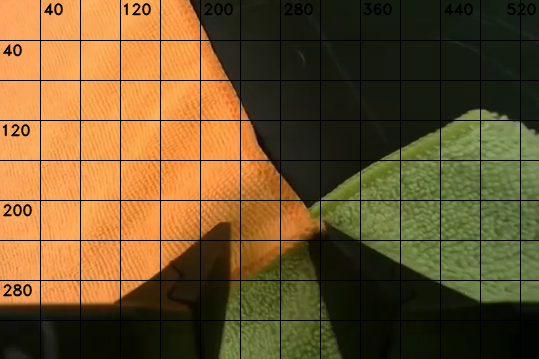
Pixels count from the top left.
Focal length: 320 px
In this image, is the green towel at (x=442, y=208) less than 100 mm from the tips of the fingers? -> yes
